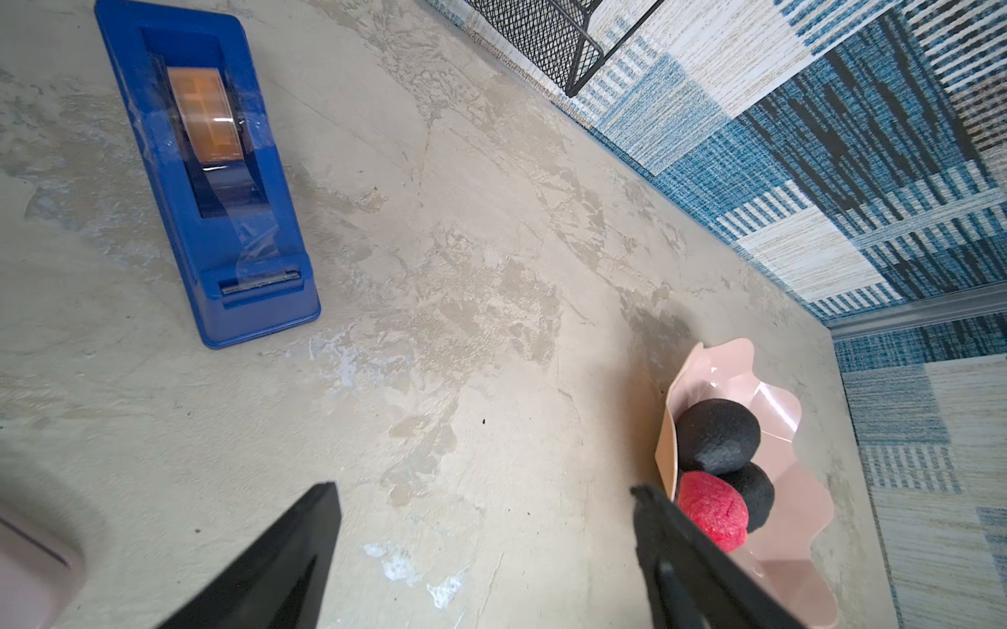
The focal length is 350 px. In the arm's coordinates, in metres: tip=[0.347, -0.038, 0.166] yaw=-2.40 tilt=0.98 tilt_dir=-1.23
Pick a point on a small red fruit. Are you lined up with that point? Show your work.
Small red fruit: at (714, 518)
Spot straight below the gripper: (356, 485)
Gap right in the picture ~ 0.258 m
Gap up in the picture ~ -0.028 m
Picture right, in the arm's axes = (cos(yaw), sin(yaw)) = (cos(-2.40), sin(-2.40)) = (-0.737, -0.675)
Picture up, in the arm's axes = (-sin(yaw), cos(yaw)) = (0.675, -0.737)
Move = gap right * picture right + gap up * picture up = 0.258 * (-0.737, -0.675) + (-0.028) * (0.675, -0.737) = (-0.209, -0.154) m
New position = tip + move = (0.347, -0.038) + (-0.209, -0.154) = (0.138, -0.192) m
Length of the move = sqrt((-0.209)**2 + (-0.154)**2) = 0.260 m
Lined up (within 0.02 m)? 0.260 >= 0.02, so no
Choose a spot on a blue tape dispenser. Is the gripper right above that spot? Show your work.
Blue tape dispenser: at (218, 180)
Spot straight below the gripper: (356, 485)
Gap right in the picture ~ -0.096 m
Gap up in the picture ~ 0.134 m
Picture right, in the arm's axes = (cos(yaw), sin(yaw)) = (cos(-2.40), sin(-2.40)) = (-0.737, -0.675)
Picture up, in the arm's axes = (-sin(yaw), cos(yaw)) = (0.675, -0.737)
Move = gap right * picture right + gap up * picture up = -0.096 * (-0.737, -0.675) + 0.134 * (0.675, -0.737) = (0.161, -0.034) m
New position = tip + move = (0.347, -0.038) + (0.161, -0.034) = (0.508, -0.072) m
Length of the move = sqrt(0.161**2 + (-0.034)**2) = 0.165 m
Lined up (within 0.02 m)? 0.165 >= 0.02, so no
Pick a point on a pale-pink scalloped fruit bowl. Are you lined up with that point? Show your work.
Pale-pink scalloped fruit bowl: at (774, 402)
Spot straight below the gripper: (356, 485)
Gap right in the picture ~ 0.427 m
Gap up in the picture ~ 0.066 m
Picture right, in the arm's axes = (cos(yaw), sin(yaw)) = (cos(-2.40), sin(-2.40)) = (-0.737, -0.675)
Picture up, in the arm's axes = (-sin(yaw), cos(yaw)) = (0.675, -0.737)
Move = gap right * picture right + gap up * picture up = 0.427 * (-0.737, -0.675) + 0.066 * (0.675, -0.737) = (-0.270, -0.337) m
New position = tip + move = (0.347, -0.038) + (-0.270, -0.337) = (0.077, -0.375) m
Length of the move = sqrt((-0.270)**2 + (-0.337)**2) = 0.432 m
Lined up (within 0.02 m)? 0.432 >= 0.02, so no
